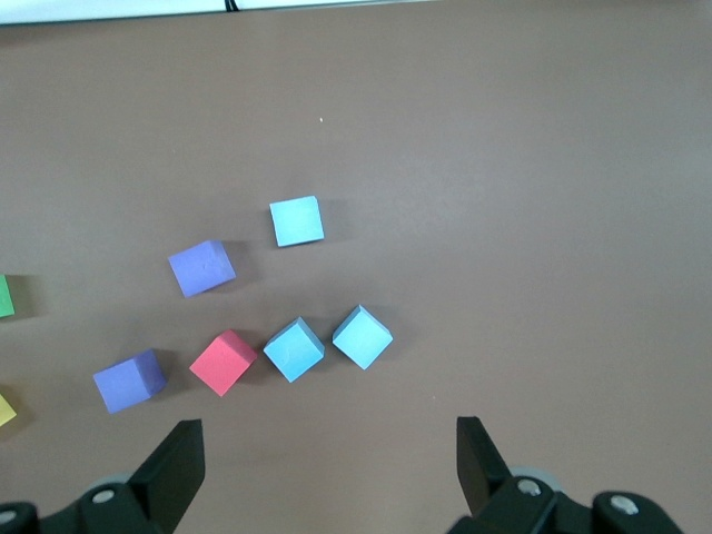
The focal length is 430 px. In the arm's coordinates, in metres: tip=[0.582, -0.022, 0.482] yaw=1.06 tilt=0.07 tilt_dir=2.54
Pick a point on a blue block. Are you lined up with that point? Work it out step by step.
Blue block: at (362, 338)
Where the gripper would land: (346, 294)
Error right in the image ≈ 0.021 m
Error up in the image ≈ -0.056 m
Image right, in the arm's axes = (cos(yaw), sin(yaw)) = (cos(1.06), sin(1.06)) = (0.489, 0.872)
Image up, in the arm's axes = (-sin(yaw), cos(yaw)) = (-0.872, 0.489)
Move = error right * image right + error up * image up = 0.021 * (0.489, 0.872) + (-0.056) * (-0.872, 0.489) = (0.059, -0.009) m
New position = tip + move = (0.582, -0.022) + (0.059, -0.009) = (0.641, -0.031) m
Distance to move = sqrt(0.059^2 + (-0.009)^2) = 0.060 m
Lined up (within 0.02 m)? 0.060 >= 0.02, so no
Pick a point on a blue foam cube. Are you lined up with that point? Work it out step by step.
Blue foam cube: at (295, 349)
Where the gripper would land: (346, 294)
Error right in the image ≈ -0.072 m
Error up in the image ≈ -0.069 m
Image right, in the arm's axes = (cos(yaw), sin(yaw)) = (cos(1.06), sin(1.06)) = (0.489, 0.872)
Image up, in the arm's axes = (-sin(yaw), cos(yaw)) = (-0.872, 0.489)
Move = error right * image right + error up * image up = -0.072 * (0.489, 0.872) + (-0.069) * (-0.872, 0.489) = (0.025, -0.097) m
New position = tip + move = (0.582, -0.022) + (0.025, -0.097) = (0.607, -0.119) m
Distance to move = sqrt(0.025^2 + (-0.097)^2) = 0.100 m
Lined up (within 0.02 m)? 0.100 >= 0.02, so no
